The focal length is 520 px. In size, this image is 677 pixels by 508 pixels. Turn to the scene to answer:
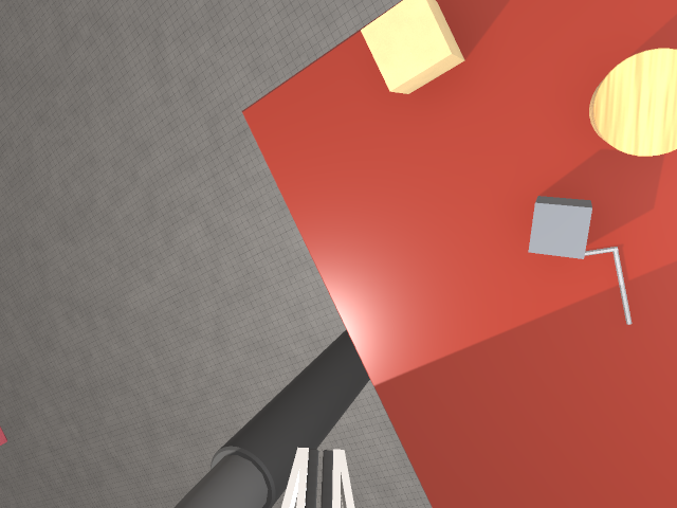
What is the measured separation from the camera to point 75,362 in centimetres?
166.2

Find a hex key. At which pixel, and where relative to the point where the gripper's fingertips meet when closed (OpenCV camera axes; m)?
[619,277], offset (0.219, -0.029, 0.284)

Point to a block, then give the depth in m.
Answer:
(412,44), 0.379 m

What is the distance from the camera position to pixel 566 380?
17.42 inches

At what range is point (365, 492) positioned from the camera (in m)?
1.317

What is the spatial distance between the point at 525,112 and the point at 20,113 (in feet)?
5.144

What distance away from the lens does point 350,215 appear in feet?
1.592

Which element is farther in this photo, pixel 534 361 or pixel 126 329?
pixel 126 329

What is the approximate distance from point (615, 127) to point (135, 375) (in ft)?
5.052

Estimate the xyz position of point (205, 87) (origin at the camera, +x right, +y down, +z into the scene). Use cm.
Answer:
(-31.8, -39.8, 122.5)

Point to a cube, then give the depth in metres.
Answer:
(561, 227), 0.381 metres

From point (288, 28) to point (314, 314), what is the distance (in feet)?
2.137

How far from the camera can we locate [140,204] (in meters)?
1.393

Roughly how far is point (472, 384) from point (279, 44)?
90.3 centimetres

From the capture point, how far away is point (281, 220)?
1228 mm

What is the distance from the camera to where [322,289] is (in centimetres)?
122.8

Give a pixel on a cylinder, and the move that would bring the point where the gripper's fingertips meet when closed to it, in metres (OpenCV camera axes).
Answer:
(653, 102), offset (0.182, -0.133, 0.178)

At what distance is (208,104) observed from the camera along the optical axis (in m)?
1.233

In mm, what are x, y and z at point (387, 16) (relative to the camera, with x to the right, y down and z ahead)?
(36, -174, 381)
